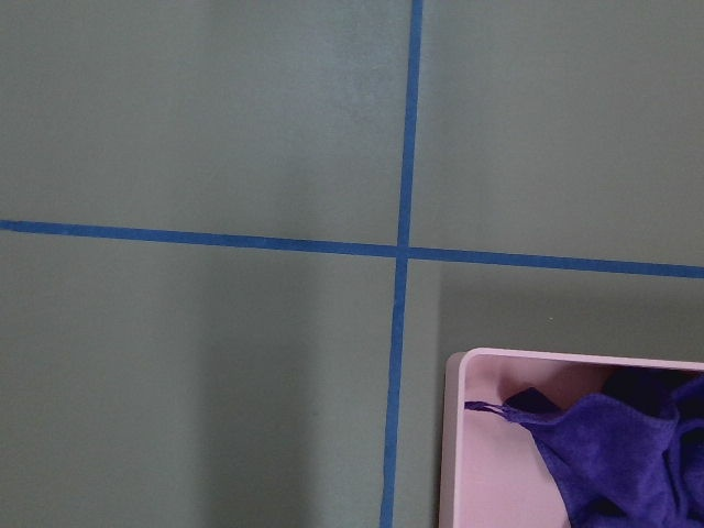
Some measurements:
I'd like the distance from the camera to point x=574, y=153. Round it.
0.43m.
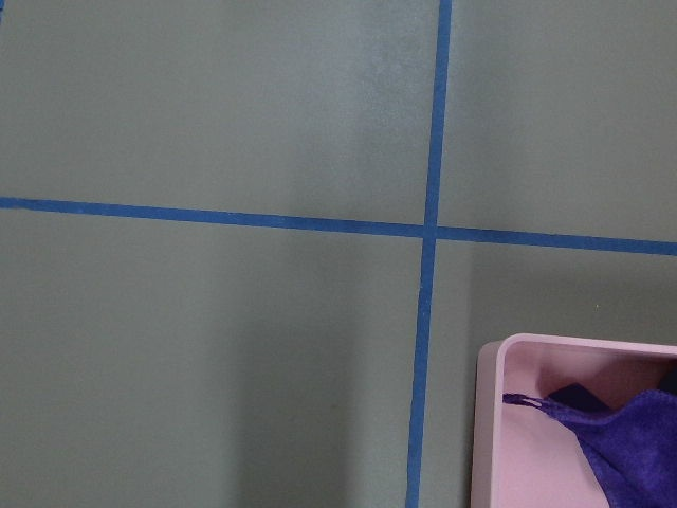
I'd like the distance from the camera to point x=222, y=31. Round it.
0.41m.
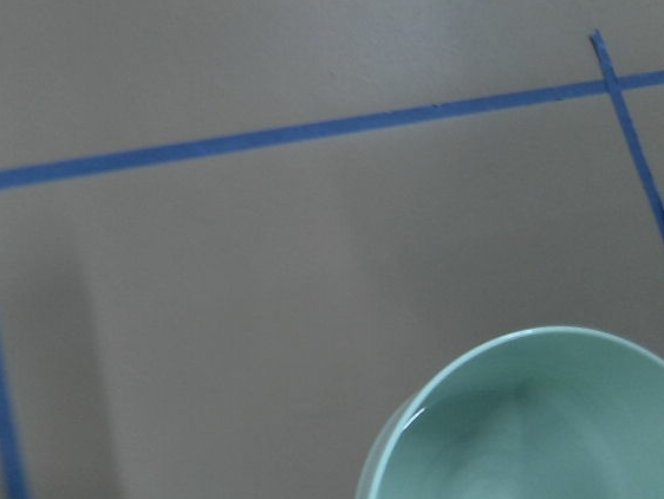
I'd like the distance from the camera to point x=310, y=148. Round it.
0.32m.
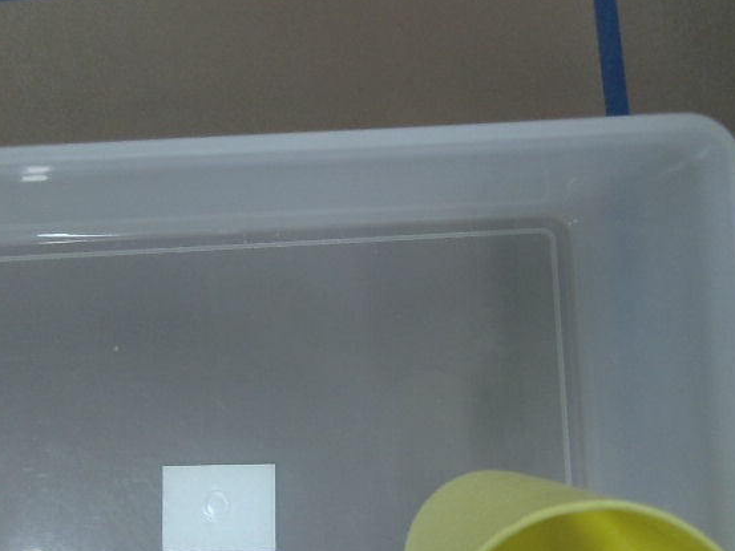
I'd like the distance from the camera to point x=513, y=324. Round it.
0.26m.
